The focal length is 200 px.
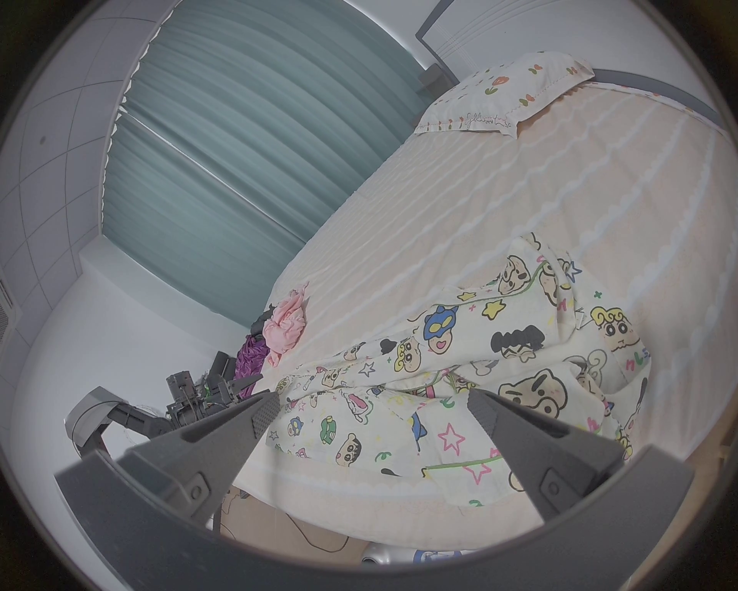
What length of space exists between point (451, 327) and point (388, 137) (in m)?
1.583

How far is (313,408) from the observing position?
32.0cm

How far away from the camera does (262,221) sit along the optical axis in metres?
1.558

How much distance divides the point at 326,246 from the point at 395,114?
115.1cm

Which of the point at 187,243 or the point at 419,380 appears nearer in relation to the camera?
the point at 419,380

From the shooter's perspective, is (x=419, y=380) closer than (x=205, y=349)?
Yes

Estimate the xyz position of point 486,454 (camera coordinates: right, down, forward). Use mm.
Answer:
(86, 116, 108)

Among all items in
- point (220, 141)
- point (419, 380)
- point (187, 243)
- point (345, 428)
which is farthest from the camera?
point (187, 243)

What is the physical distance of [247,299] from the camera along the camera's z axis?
2.130m

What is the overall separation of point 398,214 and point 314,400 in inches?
18.78

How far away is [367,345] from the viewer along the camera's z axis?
0.292m

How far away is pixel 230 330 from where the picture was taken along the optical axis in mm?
2283

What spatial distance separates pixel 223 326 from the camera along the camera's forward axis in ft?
7.329

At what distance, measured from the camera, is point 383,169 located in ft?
3.197

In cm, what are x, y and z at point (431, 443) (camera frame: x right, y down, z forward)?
(5.6, 13.0, 14.7)

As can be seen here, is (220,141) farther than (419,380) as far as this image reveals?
Yes

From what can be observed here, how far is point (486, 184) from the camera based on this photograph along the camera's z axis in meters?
0.297

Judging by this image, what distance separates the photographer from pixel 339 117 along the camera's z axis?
3.609 ft

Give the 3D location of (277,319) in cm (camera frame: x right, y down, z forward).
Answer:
(-30.5, 7.8, 62.8)

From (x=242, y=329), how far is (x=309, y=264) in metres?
2.103

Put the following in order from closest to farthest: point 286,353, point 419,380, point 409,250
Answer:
point 419,380
point 409,250
point 286,353

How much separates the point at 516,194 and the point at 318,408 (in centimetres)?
47.1

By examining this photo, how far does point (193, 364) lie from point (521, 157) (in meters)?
3.046
